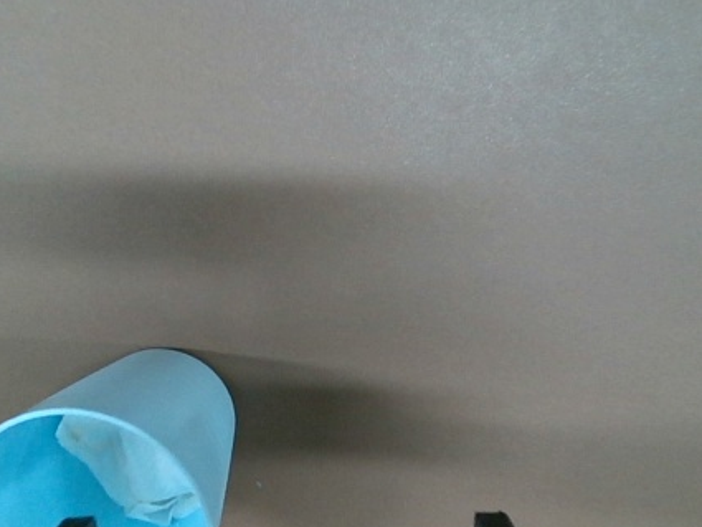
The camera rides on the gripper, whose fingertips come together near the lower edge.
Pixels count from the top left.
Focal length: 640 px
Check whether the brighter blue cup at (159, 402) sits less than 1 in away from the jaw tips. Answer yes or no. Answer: No
